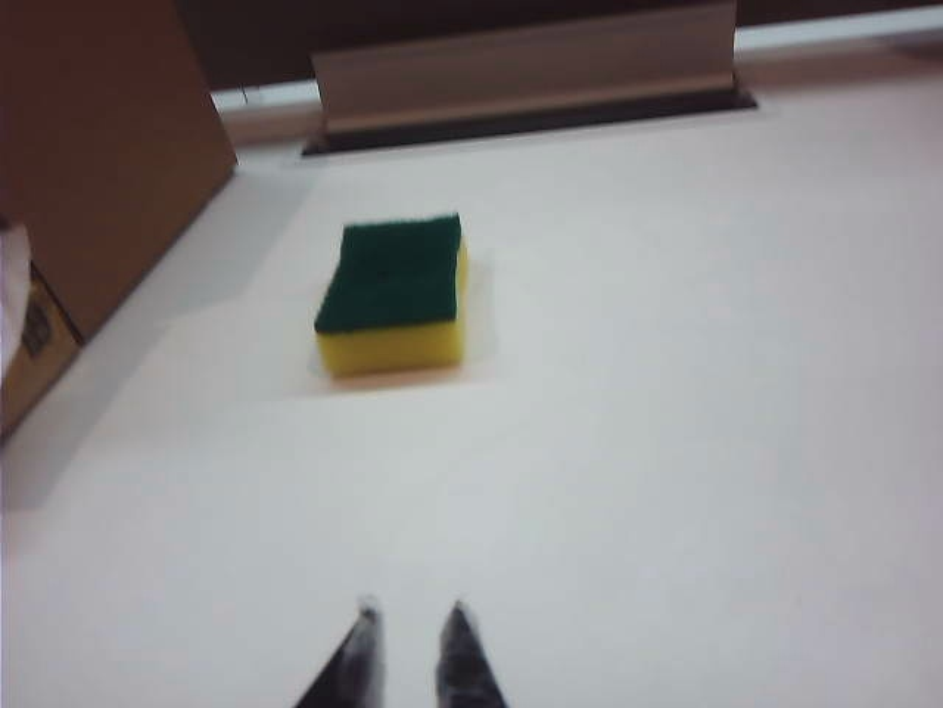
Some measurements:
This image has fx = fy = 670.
Suppose the box located at x=103, y=146 and a cup placed at the exact middle of the image trade positions. Which way does the cup travel, right or left?
Answer: left
A crop window starts centred on the image; to bring it closer to the box located at x=103, y=146, should it slide right or left?
Answer: left
